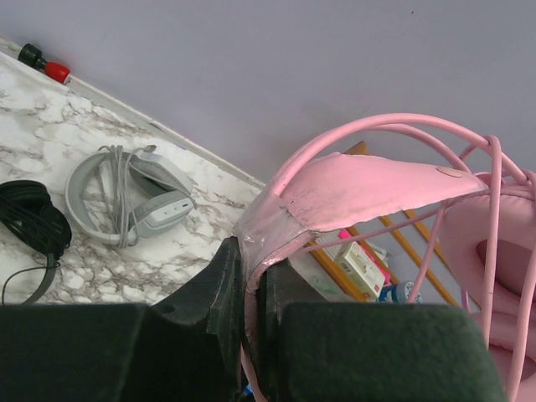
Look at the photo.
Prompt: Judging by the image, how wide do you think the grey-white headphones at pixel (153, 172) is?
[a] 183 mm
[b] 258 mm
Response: a

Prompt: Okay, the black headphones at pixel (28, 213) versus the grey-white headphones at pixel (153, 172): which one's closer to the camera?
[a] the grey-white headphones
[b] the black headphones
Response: b

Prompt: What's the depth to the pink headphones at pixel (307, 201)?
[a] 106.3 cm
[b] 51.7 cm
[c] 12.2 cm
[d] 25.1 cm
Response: c

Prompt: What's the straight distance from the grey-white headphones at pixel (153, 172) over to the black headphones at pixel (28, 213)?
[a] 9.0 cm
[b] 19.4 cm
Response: b

